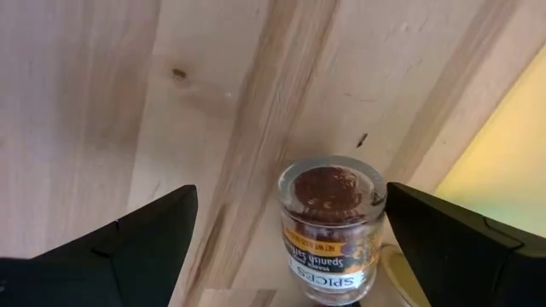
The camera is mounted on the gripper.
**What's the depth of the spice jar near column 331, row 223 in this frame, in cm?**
9.7

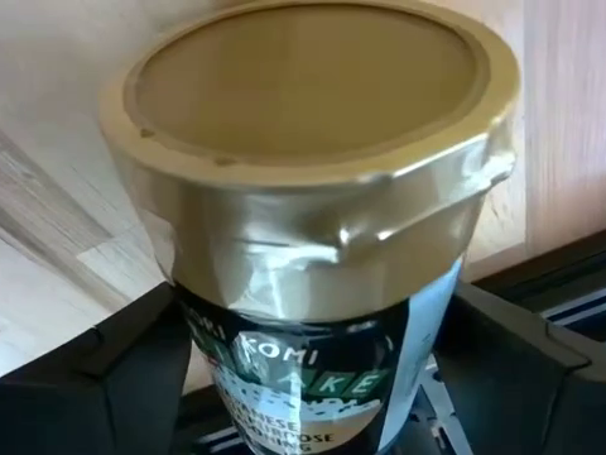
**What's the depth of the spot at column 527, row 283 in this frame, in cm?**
16.6

